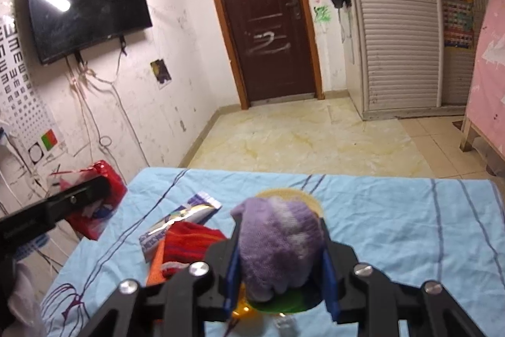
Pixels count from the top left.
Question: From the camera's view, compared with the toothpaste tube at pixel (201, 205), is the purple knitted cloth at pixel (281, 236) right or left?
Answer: right

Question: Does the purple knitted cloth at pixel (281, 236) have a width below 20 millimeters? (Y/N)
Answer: N.

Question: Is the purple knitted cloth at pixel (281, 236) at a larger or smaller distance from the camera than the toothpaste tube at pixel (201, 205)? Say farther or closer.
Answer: closer

